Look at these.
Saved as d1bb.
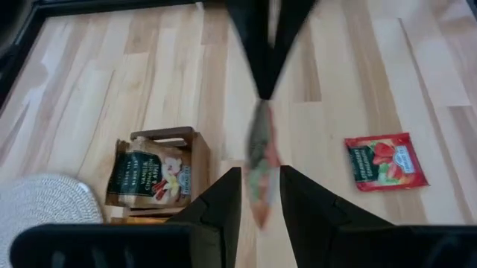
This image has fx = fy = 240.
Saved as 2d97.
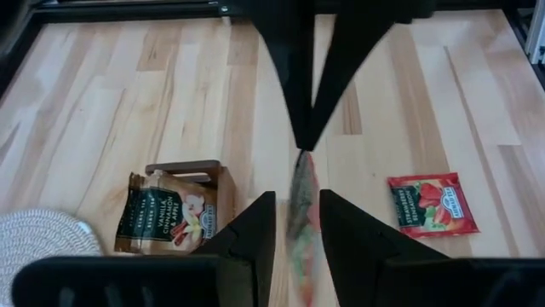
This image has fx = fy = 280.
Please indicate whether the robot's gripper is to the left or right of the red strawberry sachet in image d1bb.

left

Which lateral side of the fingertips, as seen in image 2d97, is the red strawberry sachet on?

right

